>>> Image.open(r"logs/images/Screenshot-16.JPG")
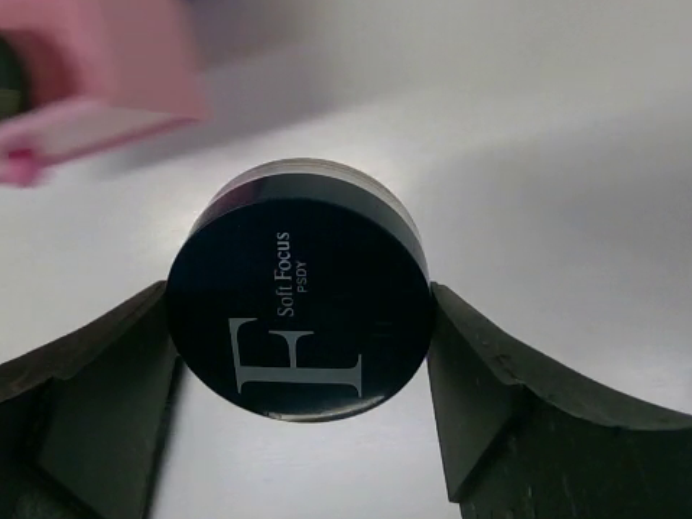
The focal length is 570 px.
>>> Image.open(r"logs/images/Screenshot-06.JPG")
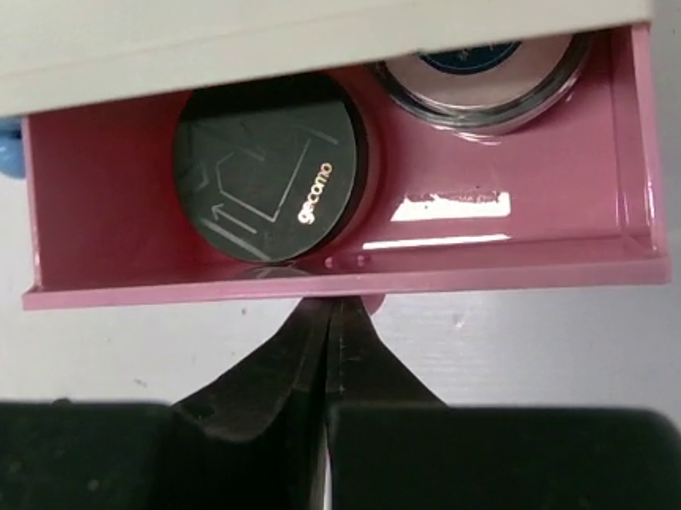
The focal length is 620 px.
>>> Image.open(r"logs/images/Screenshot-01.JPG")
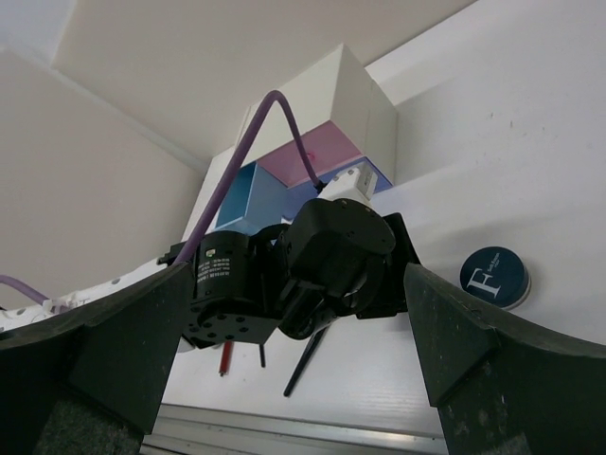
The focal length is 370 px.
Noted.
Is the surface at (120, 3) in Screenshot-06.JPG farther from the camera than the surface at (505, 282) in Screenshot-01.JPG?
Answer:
no
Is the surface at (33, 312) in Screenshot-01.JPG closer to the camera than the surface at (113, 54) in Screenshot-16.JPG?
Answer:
no
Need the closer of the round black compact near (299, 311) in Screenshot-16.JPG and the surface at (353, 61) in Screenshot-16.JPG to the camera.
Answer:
the round black compact near (299, 311) in Screenshot-16.JPG
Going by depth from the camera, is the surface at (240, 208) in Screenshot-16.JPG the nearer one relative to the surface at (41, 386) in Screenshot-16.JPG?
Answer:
no
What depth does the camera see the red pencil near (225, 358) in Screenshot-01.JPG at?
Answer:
63.2 cm
